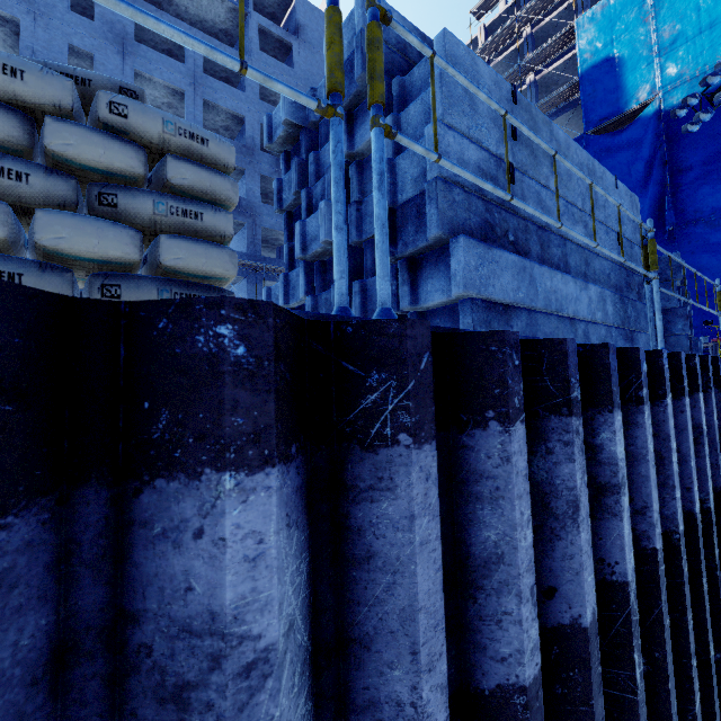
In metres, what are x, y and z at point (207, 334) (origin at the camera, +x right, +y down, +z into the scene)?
(-0.30, -0.05, 0.71)

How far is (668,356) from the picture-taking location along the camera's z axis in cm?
284

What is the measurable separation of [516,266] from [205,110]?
3195cm

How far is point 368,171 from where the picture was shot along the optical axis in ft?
10.7

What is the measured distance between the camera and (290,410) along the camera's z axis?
0.85m

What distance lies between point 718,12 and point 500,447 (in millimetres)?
31288

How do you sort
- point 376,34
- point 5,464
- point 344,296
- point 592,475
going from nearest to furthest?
point 5,464 → point 344,296 → point 376,34 → point 592,475

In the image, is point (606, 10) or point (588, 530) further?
point (606, 10)

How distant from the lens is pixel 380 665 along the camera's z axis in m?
0.96

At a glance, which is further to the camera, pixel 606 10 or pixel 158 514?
pixel 606 10

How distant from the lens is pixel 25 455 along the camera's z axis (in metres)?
0.59

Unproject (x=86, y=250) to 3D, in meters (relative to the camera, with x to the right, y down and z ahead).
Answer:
(-1.10, -0.44, 1.44)

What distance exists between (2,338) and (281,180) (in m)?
4.19

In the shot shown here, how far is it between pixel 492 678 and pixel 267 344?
4.56 ft

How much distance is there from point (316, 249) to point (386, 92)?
1377 mm

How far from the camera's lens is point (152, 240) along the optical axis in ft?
5.69

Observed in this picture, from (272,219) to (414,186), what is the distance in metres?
27.1

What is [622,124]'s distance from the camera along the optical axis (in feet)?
76.0

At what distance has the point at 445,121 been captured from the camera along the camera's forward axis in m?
2.35

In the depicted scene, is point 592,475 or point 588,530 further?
point 592,475

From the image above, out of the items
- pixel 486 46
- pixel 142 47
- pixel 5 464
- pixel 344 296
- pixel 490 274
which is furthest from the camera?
pixel 486 46

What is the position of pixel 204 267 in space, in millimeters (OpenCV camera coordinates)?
(-741, -441, 1712)

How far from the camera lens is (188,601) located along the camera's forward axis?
68 centimetres
